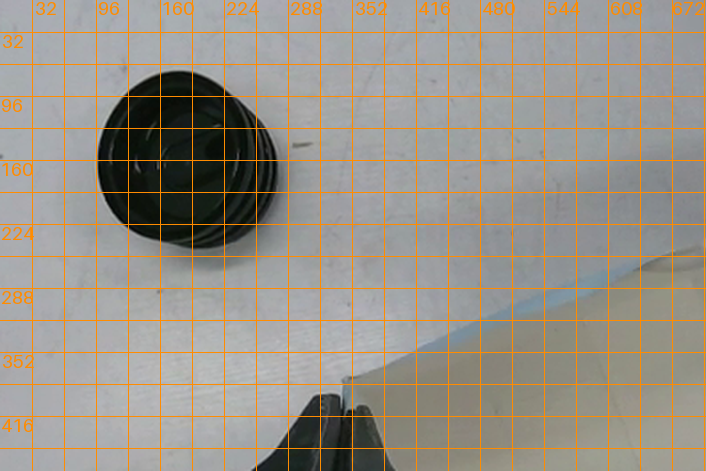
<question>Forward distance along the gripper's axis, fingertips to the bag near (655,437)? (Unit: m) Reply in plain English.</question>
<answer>0.126m or so.</answer>
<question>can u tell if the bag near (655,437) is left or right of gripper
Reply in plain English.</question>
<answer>Easy: right.</answer>
